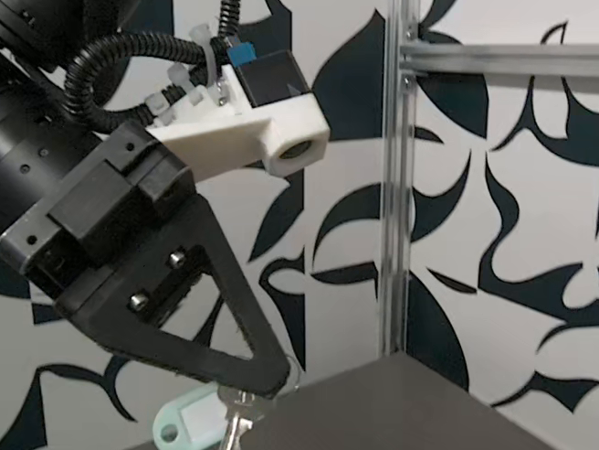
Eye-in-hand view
Operator: Does the spot at (548, 140) or the spot at (425, 108) sit farther from the camera?
Robot: spot at (425, 108)
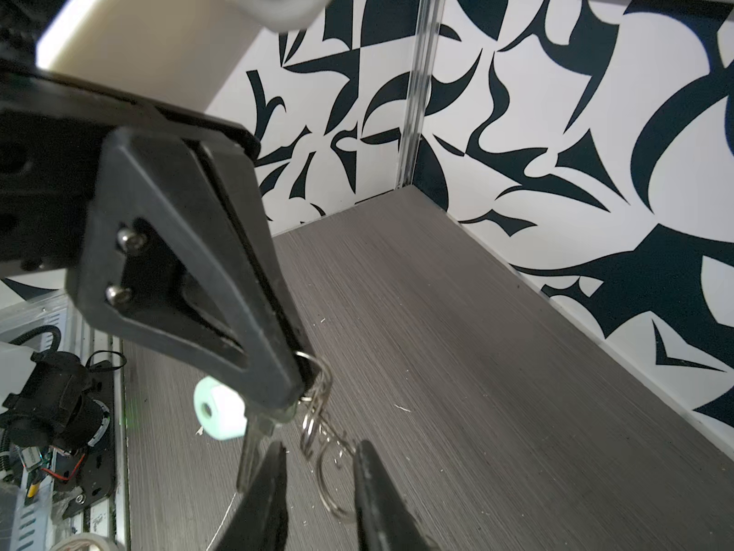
Operator: Does the spot at (531, 292) or the spot at (24, 451) sit farther from the camera?
Robot: spot at (531, 292)
